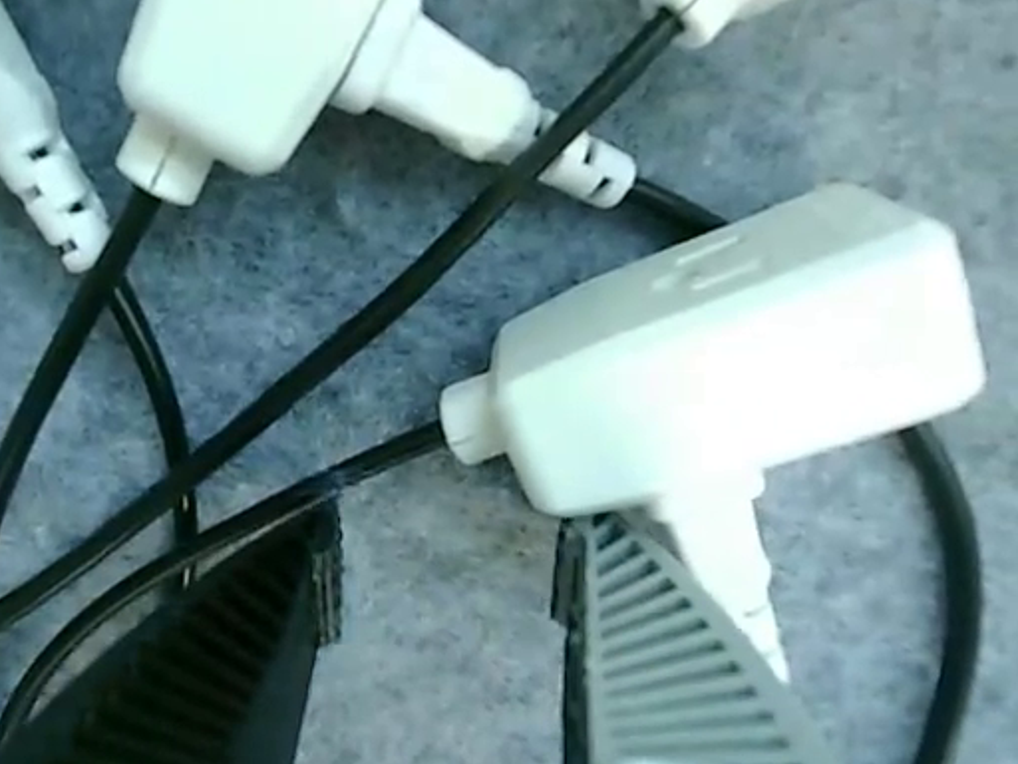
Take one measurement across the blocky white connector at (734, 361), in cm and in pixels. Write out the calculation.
Actual span ≈ 4.4 cm
Opposite edges: (620, 508), (867, 191)
Span in pixels = √((867 - 620)² + (508 - 191)²) = 402 px
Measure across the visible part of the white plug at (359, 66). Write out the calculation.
Actual span ≈ 4.0 cm
Opposite edges: (122, 66), (498, 66)
Span in pixels = 498 - 122 = 376 px
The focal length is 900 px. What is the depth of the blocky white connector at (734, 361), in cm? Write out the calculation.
Depth = focal length × actual span / span in pixels = 900 × 4.4 / 402 = 9.9 cm
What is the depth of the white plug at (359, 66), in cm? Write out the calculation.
Depth = focal length × actual span / span in pixels = 900 × 4.0 / 376 = 9.6 cm
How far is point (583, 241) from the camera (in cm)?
12.2
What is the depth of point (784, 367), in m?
0.09
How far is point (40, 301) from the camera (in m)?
0.12
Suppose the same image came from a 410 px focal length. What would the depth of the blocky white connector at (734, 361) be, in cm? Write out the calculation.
Depth = focal length × actual span / span in pixels = 410 × 4.4 / 402 = 4.5 cm
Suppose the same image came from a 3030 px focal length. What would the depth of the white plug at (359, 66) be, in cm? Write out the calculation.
Depth = focal length × actual span / span in pixels = 3030 × 4.0 / 376 = 32.2 cm
